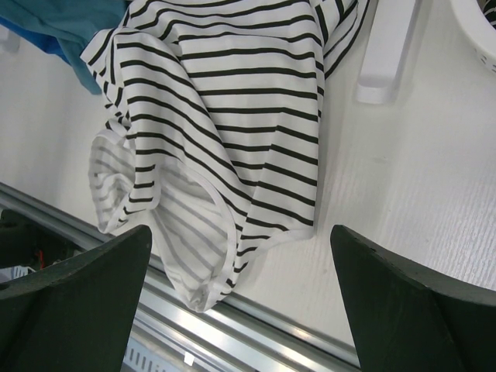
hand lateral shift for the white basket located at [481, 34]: right 14 cm
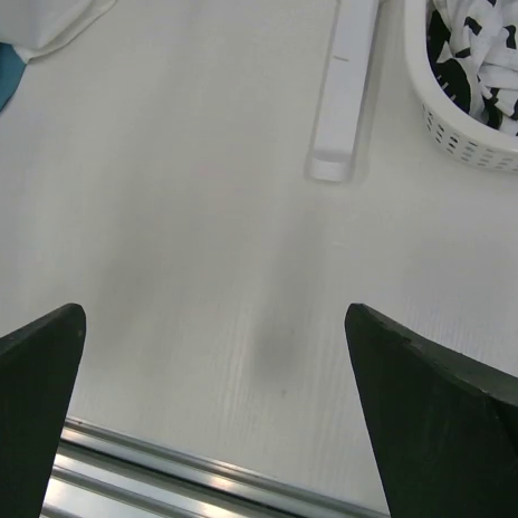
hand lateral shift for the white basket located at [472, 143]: right 14 cm
